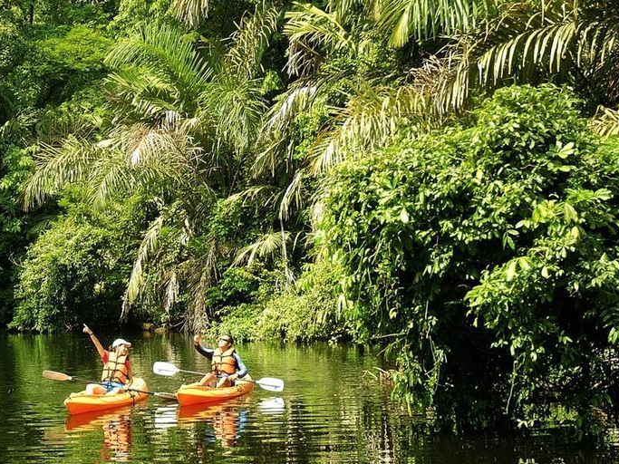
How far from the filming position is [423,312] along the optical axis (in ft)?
30.7

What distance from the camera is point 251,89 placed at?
25405mm

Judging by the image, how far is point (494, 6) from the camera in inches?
486

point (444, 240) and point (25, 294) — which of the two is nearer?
point (444, 240)

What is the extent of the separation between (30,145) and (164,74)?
32.3 ft

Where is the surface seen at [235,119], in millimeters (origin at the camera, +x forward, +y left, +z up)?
(24736, 2000, 3037)

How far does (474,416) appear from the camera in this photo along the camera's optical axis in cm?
981

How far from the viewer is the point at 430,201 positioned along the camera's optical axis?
883 centimetres

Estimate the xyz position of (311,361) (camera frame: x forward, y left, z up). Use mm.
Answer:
(19360, -38, -2722)

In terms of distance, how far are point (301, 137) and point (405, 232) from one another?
48.4ft

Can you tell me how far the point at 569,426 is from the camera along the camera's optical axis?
10.1 m

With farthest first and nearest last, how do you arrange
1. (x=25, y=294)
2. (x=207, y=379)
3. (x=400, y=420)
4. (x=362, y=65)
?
(x=25, y=294)
(x=362, y=65)
(x=207, y=379)
(x=400, y=420)

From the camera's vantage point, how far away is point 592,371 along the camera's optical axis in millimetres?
9071

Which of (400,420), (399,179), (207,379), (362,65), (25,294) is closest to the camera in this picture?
(399,179)

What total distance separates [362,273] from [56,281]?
76.5 ft

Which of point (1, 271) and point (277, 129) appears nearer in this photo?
point (277, 129)

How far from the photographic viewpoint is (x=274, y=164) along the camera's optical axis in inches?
985

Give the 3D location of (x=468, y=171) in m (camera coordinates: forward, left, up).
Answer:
(8.84, -1.53, 0.58)

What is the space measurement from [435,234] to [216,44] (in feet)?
66.3

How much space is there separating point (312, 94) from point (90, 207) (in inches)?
383

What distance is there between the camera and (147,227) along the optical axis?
3163 centimetres

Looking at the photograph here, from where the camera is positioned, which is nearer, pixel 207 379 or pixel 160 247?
pixel 207 379

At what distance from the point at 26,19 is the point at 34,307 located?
12.1 m
